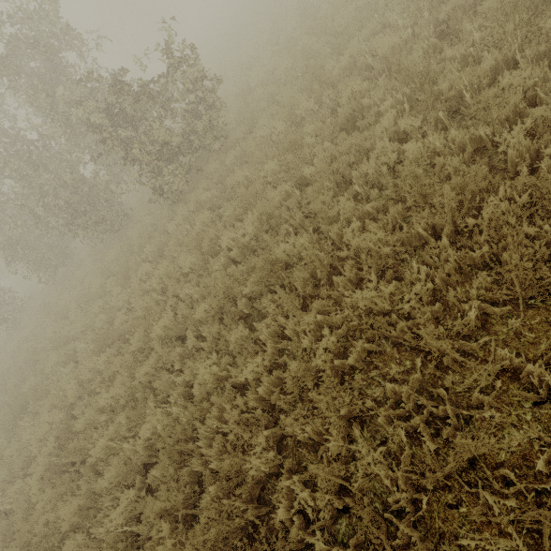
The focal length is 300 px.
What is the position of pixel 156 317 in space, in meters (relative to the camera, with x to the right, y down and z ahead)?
(-2.73, 0.96, 6.77)

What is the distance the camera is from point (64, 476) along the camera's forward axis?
19.9 feet

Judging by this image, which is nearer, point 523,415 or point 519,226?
point 523,415

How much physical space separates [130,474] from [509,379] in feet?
17.7

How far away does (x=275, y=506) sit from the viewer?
3372 mm

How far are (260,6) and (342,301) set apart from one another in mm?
21839

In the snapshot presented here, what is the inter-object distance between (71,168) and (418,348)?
1365cm

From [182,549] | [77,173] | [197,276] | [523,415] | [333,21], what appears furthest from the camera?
[77,173]

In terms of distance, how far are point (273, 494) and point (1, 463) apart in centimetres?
912

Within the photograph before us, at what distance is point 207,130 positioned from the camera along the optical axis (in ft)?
30.5

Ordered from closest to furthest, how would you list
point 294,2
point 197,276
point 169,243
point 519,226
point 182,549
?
point 519,226, point 182,549, point 197,276, point 169,243, point 294,2

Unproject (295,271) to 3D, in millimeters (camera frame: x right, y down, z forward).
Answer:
(318, -64, 4893)

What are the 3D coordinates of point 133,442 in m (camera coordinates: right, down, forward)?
(-2.49, 2.92, 5.11)

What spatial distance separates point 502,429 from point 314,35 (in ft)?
37.3

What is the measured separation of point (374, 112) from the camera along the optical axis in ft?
19.8

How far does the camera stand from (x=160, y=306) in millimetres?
6943

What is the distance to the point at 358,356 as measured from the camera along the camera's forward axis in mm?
3636

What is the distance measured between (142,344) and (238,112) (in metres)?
8.74

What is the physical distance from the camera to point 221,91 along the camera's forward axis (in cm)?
1427

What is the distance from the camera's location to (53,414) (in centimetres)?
681

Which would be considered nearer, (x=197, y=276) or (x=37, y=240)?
(x=197, y=276)

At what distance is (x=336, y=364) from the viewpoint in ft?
11.6

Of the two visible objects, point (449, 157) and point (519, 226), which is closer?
point (519, 226)
